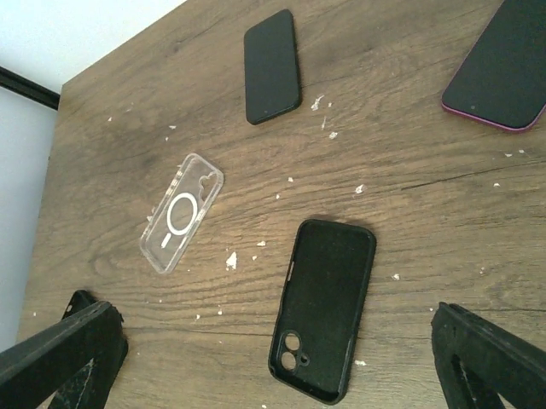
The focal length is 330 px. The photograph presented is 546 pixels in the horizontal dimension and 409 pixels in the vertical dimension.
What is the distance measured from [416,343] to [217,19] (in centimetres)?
49.5

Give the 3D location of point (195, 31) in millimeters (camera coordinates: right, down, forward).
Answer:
(-119, -273, 519)

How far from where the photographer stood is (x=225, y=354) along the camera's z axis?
1.149ft

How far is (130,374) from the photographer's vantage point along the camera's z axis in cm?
41.9

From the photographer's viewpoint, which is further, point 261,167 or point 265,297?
point 261,167

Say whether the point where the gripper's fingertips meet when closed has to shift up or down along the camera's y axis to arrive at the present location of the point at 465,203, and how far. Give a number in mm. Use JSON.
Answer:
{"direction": "up", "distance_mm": 35}

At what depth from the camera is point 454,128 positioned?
0.280 meters

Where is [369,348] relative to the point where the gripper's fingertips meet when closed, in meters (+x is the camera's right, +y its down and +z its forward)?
(0.080, 0.086, 0.180)

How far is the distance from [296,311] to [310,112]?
0.209 meters

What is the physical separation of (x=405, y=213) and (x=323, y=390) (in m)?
0.167

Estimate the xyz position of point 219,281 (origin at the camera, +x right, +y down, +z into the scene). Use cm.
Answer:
(-5.8, 8.7, 37.7)

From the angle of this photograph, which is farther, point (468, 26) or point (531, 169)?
point (468, 26)

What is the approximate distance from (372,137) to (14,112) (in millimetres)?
785

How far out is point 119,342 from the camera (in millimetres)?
93

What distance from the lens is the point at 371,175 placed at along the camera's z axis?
31.0 cm

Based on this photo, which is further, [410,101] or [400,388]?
[410,101]

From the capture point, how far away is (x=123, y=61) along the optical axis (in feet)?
2.048

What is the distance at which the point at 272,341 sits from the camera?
31.3 centimetres

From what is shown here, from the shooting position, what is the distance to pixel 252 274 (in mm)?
355

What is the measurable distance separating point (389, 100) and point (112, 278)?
437 mm

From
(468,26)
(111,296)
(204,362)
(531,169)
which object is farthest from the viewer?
(111,296)

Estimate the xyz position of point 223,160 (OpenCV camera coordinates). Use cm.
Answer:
(-5.9, -5.5, 41.8)

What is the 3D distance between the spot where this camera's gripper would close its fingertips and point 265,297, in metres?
0.252

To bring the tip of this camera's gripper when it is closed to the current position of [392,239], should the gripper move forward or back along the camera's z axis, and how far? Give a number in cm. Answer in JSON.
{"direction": "forward", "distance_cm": 19.1}

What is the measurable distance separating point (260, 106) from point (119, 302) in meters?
0.329

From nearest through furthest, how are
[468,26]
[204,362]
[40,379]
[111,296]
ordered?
[40,379], [468,26], [204,362], [111,296]

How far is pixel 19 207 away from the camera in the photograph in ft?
2.281
